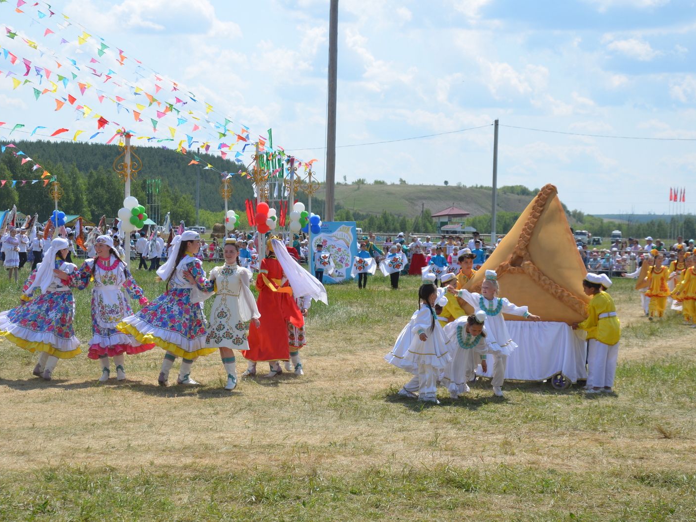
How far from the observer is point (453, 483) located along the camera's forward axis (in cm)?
550

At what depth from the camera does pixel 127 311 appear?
9.10 m

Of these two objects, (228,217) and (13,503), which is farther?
(228,217)

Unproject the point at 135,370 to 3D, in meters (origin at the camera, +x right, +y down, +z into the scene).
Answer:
(-2.71, 1.40, 9.90)

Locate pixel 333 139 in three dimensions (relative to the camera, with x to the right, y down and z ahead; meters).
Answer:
(-0.37, -3.07, 19.68)

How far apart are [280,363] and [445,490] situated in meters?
5.57

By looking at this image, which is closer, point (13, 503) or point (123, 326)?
point (13, 503)

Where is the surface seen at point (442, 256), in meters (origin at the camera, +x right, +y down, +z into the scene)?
(2.66, -0.13, 22.03)

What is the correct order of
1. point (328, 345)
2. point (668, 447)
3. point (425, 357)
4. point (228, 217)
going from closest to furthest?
point (668, 447), point (425, 357), point (328, 345), point (228, 217)

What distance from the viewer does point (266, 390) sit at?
894cm

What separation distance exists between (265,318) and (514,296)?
3114 millimetres

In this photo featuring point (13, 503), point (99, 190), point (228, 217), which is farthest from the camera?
point (99, 190)

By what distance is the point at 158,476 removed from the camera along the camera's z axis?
5.43m

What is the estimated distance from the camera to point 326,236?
79.4 ft

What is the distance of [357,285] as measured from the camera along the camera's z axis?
24121 mm

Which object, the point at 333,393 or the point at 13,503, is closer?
the point at 13,503

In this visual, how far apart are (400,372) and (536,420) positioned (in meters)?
3.17

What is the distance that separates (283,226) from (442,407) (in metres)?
12.2

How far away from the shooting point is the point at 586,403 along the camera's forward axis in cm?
850

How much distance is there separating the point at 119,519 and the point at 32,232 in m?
24.1

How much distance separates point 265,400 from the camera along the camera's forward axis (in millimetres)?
8335

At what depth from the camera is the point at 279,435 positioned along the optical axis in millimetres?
6809

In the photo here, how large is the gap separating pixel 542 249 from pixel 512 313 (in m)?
1.29
